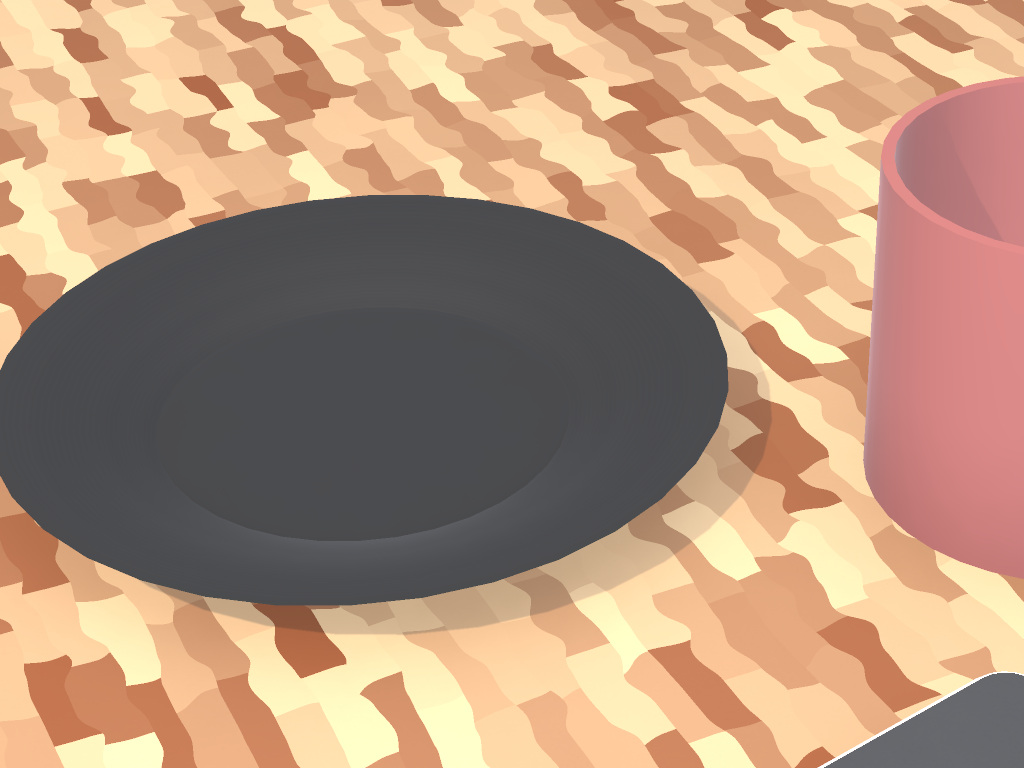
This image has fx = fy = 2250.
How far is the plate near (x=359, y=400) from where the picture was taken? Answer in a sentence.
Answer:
Seen from the camera, the plate near (x=359, y=400) lies at a depth of 58.1 cm.
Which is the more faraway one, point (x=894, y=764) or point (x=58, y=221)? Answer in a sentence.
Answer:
For point (x=894, y=764) versus point (x=58, y=221), the deeper object is point (x=58, y=221).
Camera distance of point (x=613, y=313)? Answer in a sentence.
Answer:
Point (x=613, y=313) sits 59.7 cm from the camera.
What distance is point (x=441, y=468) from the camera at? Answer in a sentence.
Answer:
The z-distance from the camera to point (x=441, y=468) is 55.4 cm.
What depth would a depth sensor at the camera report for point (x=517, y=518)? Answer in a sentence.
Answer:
The distance between the lens and point (x=517, y=518) is 52.6 cm.
